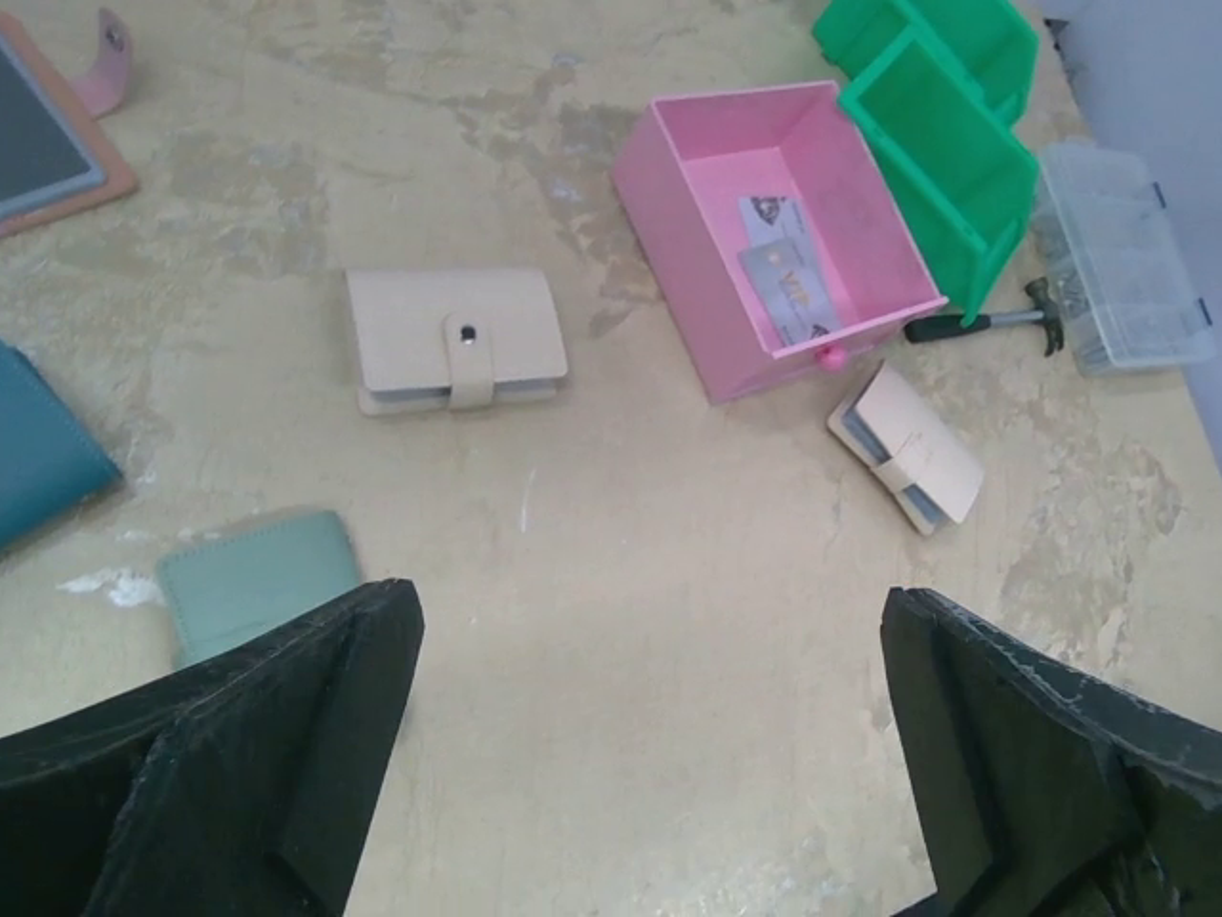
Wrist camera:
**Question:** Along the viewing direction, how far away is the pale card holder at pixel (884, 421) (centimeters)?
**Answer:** About 52.8 centimeters.

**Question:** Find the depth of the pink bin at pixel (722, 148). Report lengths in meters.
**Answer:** The depth is 0.563 meters.

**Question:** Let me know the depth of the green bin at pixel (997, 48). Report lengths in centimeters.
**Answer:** I'd say 68.2 centimeters.

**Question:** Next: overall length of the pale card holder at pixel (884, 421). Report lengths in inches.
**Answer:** Around 4.3 inches, longest side.

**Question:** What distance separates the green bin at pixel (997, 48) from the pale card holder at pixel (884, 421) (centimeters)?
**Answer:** ~37.7 centimeters

